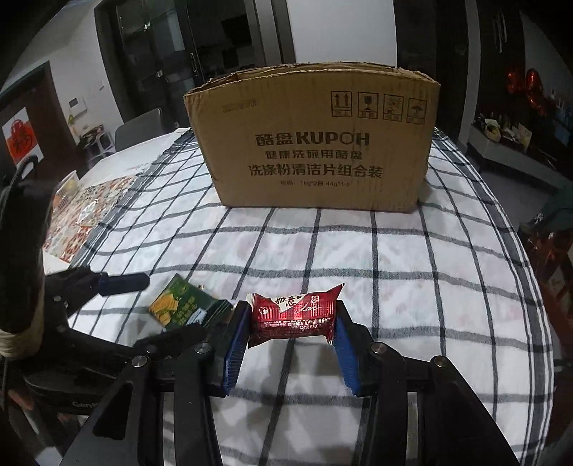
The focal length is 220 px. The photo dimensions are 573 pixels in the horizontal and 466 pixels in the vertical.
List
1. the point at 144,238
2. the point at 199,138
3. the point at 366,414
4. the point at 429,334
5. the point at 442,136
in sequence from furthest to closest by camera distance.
the point at 442,136
the point at 144,238
the point at 199,138
the point at 429,334
the point at 366,414

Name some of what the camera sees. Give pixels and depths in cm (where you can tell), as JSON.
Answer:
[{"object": "patterned mat", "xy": [79, 215]}, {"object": "open brown cardboard box", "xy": [315, 143], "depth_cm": 18.4}, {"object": "red snack packet", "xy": [294, 314], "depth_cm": 10.6}, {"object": "checked tablecloth", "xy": [412, 258], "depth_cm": 19.0}]

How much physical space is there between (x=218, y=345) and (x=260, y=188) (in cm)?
19.4

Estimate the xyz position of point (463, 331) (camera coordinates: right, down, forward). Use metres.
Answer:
(0.147, 0.072, 0.133)

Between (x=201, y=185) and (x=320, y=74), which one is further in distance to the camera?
(x=201, y=185)

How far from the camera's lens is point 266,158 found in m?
0.20

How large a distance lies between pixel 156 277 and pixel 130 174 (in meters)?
0.44

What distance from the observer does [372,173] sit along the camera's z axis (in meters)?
0.20

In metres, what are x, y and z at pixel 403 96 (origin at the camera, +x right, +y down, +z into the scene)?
(0.091, -0.120, 0.129)

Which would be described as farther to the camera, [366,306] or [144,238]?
[144,238]

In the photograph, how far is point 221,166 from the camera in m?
0.22

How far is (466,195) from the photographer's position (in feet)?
0.78

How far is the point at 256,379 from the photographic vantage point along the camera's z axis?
14.1 centimetres

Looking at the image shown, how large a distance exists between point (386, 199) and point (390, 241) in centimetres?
4.7

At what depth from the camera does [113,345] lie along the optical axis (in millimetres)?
84

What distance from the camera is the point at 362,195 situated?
0.22 meters

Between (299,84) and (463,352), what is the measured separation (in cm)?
25.4

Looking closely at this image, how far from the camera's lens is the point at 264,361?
150mm
